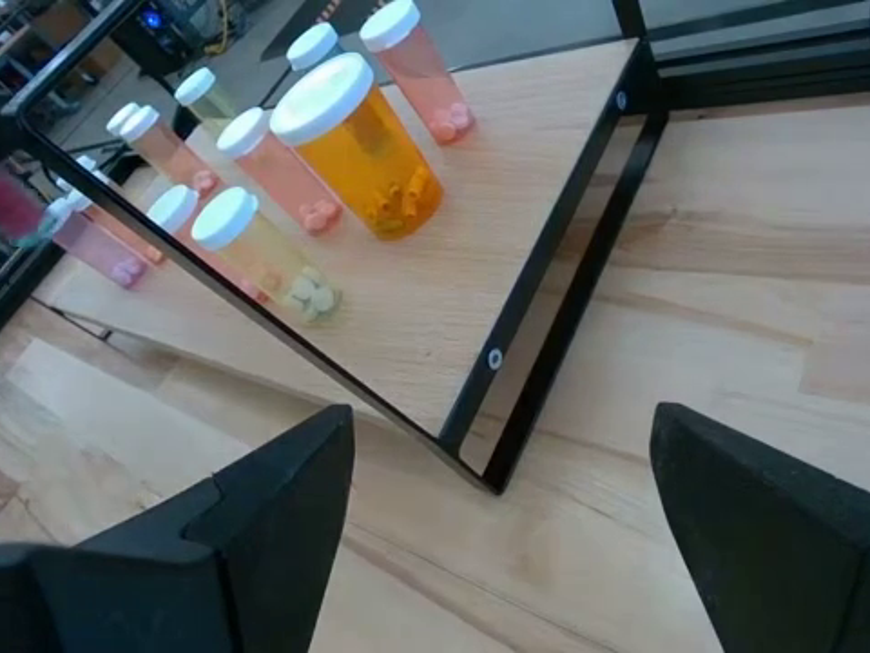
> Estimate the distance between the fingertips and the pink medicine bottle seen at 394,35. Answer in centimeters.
17.0 centimeters
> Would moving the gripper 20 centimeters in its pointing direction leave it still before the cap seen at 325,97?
no
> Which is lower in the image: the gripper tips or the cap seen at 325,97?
the gripper tips
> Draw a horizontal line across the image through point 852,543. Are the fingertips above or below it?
above
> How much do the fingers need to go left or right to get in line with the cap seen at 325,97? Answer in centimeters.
4.9 centimeters to the left
